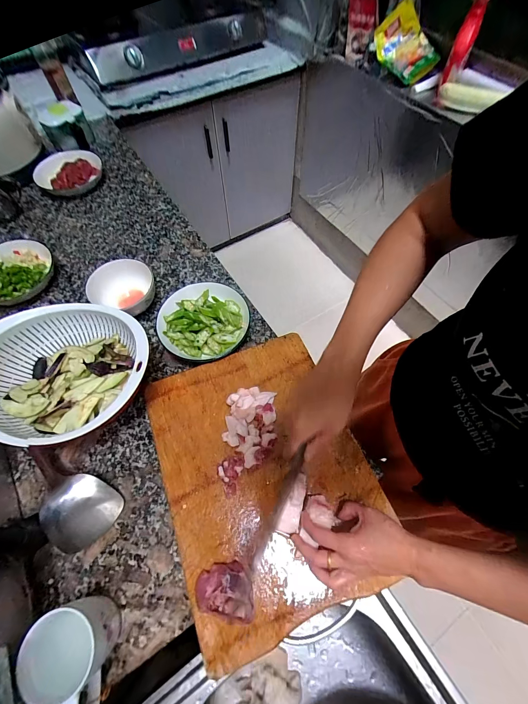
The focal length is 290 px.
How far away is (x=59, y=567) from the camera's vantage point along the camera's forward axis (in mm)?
405

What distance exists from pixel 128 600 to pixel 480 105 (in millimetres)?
1432

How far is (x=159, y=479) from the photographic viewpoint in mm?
458

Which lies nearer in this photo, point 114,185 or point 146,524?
point 146,524

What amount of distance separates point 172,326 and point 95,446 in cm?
23.9

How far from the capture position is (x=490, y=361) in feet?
0.742

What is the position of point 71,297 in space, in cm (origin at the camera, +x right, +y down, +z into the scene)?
(-40.7, -11.6, 62.0)

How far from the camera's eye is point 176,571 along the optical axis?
0.403 metres

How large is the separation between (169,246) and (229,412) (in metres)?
0.434

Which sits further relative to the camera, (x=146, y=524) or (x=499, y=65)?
(x=499, y=65)

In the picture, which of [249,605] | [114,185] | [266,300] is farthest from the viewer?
[266,300]

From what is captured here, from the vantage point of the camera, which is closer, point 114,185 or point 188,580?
point 188,580

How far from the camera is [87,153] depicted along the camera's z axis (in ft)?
2.624

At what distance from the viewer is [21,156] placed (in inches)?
30.74

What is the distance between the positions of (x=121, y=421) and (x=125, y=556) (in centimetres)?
19.6

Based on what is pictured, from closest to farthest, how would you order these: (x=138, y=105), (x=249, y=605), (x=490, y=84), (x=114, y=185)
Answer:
(x=249, y=605)
(x=114, y=185)
(x=490, y=84)
(x=138, y=105)

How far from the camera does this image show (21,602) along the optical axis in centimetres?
36.3

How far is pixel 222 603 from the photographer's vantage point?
345mm

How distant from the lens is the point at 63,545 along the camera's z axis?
1.336 ft

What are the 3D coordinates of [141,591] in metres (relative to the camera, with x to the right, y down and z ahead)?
(-0.164, 0.321, 0.392)

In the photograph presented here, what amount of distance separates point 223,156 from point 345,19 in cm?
63.1

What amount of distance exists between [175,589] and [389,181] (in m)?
1.314

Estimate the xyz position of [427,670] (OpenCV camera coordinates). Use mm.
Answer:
(204, 399, 366)
